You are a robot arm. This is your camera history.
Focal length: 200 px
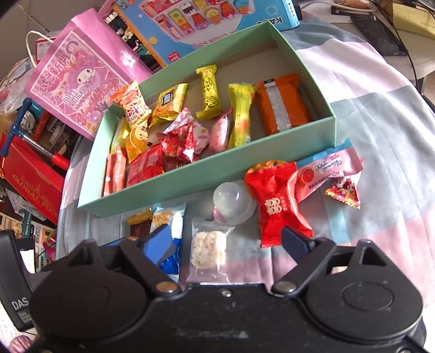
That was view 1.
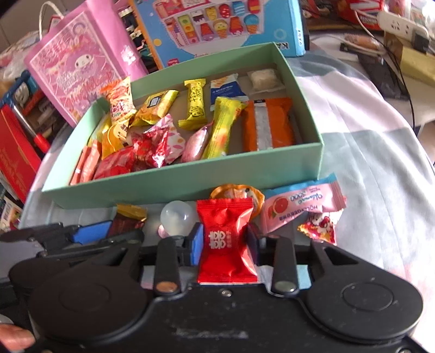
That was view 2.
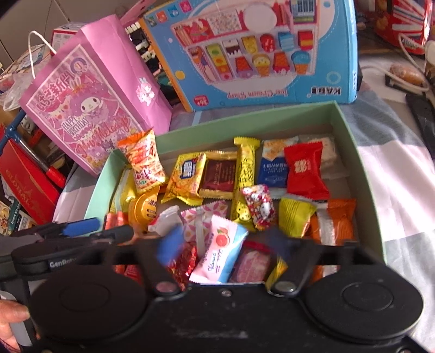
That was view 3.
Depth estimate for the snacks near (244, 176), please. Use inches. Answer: 9.5 inches
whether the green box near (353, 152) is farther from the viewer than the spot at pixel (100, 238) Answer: Yes
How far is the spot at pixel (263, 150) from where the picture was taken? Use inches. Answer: 10.3 inches
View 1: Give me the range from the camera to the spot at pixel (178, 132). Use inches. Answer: 9.3 inches
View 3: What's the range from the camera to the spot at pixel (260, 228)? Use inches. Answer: 8.0 inches
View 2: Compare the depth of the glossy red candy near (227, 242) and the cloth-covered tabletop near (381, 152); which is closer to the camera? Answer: The glossy red candy
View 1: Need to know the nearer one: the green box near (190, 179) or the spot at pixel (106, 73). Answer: The green box near (190, 179)
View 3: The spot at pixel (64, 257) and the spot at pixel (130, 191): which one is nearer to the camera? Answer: The spot at pixel (64, 257)
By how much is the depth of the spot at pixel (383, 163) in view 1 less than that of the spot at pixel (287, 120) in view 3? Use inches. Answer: 3.8 inches
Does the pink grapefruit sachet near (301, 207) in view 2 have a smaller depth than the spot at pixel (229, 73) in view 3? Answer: Yes
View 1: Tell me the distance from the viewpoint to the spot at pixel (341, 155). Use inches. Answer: 6.3 inches
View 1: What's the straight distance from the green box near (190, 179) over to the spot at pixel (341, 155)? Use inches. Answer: 6.0 inches
